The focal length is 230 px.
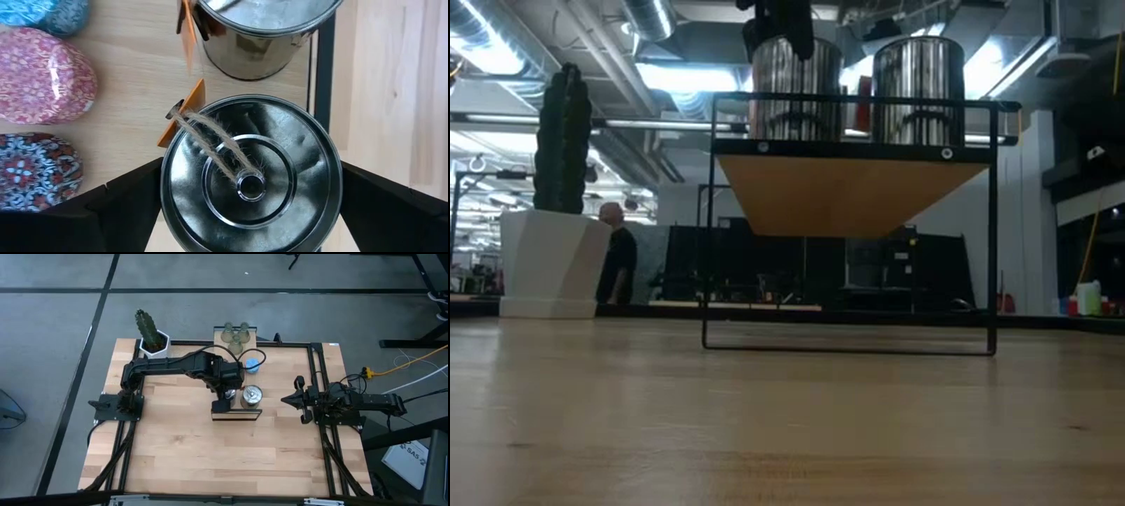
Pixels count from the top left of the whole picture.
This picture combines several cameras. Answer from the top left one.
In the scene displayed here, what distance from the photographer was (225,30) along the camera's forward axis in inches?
3.99

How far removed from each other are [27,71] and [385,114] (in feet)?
1.338

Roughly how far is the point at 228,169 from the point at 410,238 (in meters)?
0.059

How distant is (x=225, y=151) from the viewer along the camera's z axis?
0.299 feet

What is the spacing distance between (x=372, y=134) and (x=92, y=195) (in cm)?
36.7

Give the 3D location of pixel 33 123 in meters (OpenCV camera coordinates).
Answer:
(-0.124, -0.003, 0.145)

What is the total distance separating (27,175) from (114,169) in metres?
0.055

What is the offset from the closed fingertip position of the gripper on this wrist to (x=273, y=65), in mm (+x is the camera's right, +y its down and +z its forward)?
(21, -60, 37)

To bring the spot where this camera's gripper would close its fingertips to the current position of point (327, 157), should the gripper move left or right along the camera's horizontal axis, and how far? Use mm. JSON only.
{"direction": "right", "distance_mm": 31}

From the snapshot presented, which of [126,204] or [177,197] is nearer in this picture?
[126,204]

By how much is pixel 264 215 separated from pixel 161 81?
136 millimetres

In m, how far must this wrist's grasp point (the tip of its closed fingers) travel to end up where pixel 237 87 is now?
0.091

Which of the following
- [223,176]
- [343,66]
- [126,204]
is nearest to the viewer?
[126,204]

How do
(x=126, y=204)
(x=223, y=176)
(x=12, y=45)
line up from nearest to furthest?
1. (x=126, y=204)
2. (x=223, y=176)
3. (x=12, y=45)

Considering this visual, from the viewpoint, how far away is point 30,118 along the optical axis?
5.65 inches

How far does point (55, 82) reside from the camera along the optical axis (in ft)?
0.471

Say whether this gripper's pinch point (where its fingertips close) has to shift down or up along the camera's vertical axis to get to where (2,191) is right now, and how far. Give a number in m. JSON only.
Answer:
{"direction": "down", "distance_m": 0.021}

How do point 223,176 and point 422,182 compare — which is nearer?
point 223,176

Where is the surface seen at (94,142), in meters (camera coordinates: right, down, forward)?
(-0.106, 0.011, 0.182)

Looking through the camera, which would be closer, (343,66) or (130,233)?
(130,233)

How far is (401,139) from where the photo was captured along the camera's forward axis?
331 mm

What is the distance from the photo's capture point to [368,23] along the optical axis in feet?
1.076

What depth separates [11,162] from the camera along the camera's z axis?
0.141 meters

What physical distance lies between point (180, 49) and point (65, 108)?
0.305 ft

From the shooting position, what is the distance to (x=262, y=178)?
0.289 ft

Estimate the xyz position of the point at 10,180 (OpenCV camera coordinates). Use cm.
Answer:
(-13.6, 3.3, 14.1)

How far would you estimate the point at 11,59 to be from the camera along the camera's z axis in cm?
14.2
